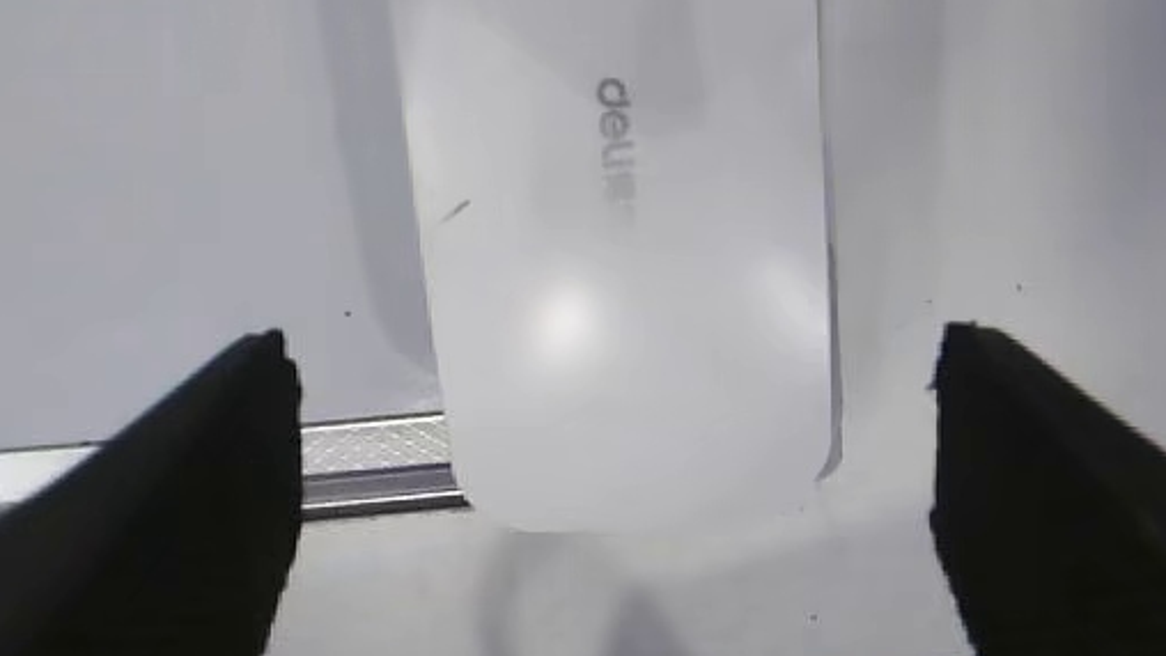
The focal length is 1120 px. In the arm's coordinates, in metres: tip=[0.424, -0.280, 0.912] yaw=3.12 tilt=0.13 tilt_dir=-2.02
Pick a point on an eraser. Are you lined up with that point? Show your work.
Eraser: at (602, 95)
Spot straight below the gripper: (589, 225)
Error right in the picture ≈ 0.002 m
Error up in the picture ≈ 0.019 m
Picture right, in the arm's axes = (cos(yaw), sin(yaw)) = (cos(3.12), sin(3.12)) = (-1.000, 0.022)
Picture up, in the arm's axes = (-sin(yaw), cos(yaw)) = (-0.022, -1.000)
Move = error right × picture right + error up × picture up = 0.002 × (-1.000, 0.022) + 0.019 × (-0.022, -1.000) = (-0.002, -0.019) m
Target = tip + move = (0.424, -0.280) + (-0.002, -0.019) = (0.422, -0.299) m
Distance to move = √((-0.002)² + (-0.019)²) = 0.019 m
Lined up (within 0.02 m)? 0.019 < 0.02, so yes
